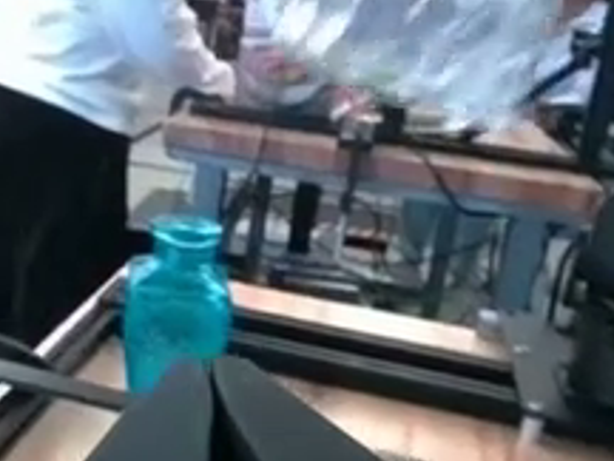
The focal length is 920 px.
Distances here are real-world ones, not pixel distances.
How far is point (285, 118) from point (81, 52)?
46.6 centimetres

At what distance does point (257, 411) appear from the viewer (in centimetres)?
8.8

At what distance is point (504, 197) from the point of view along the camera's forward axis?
1.70 meters

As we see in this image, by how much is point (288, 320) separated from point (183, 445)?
2.300 ft

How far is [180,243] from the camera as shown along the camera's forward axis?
57.2cm

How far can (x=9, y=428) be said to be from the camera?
1.741 ft

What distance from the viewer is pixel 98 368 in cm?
64.9

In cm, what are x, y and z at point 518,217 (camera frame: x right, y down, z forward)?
(36.1, -2.2, 171.7)

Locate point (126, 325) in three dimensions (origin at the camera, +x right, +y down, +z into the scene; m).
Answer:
(-0.116, 0.061, 0.580)

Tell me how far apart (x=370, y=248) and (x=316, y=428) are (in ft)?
10.70

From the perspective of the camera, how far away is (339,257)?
10.693 feet

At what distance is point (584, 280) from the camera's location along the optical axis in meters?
0.68

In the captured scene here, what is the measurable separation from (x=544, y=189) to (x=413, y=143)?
0.802ft

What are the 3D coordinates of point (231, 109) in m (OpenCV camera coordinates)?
(-0.154, -0.240, 1.844)

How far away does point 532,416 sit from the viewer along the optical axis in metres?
0.67

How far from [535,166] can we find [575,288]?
112.9cm

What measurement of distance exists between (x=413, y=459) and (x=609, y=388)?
0.16m

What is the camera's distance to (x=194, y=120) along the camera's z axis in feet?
5.80
